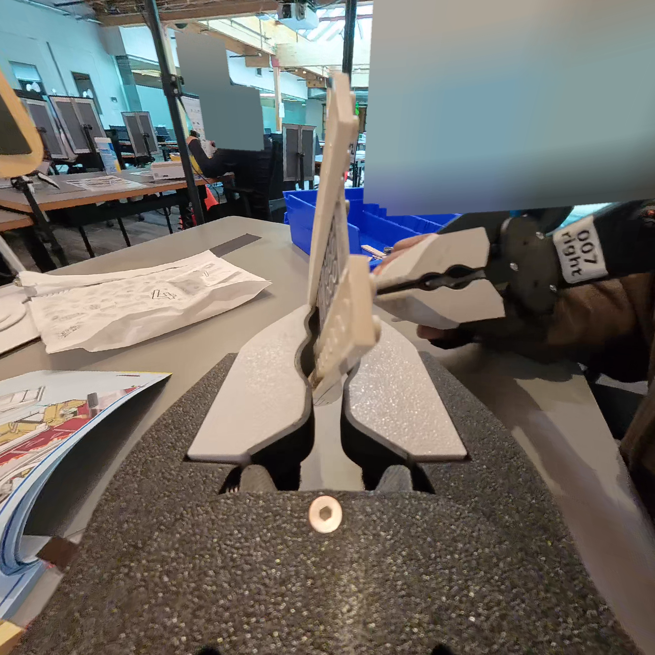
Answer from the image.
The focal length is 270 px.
**what is distance of the crumpled white printed paper bag at (142,301) to the camera
I need it in cm. Round it. Just the number.**
37

**What's the distance from my viewpoint to the open colour-printed instruction booklet at (53,443)? I need it in cm. Round it. Just the number.**
16

**Is point (412,459) set back farther from the camera than point (536,285)? (yes/no)**
no

